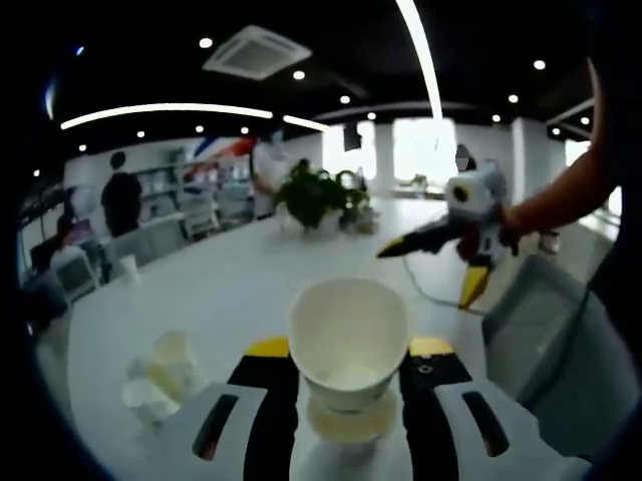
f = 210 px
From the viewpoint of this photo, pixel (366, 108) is 4.06 m away.
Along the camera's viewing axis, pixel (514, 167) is 3.58 m out.
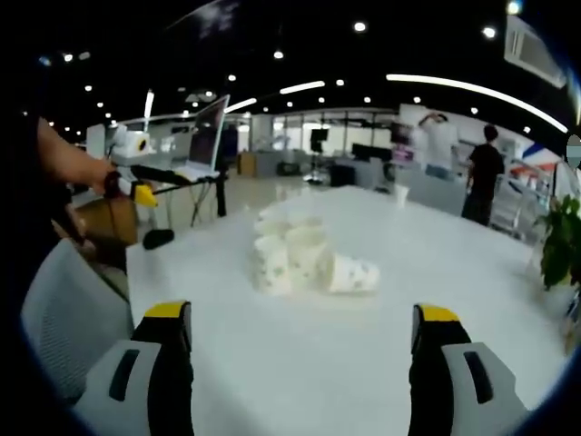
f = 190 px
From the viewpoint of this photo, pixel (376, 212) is 0.76 m away.
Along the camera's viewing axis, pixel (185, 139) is 4.58 m out.
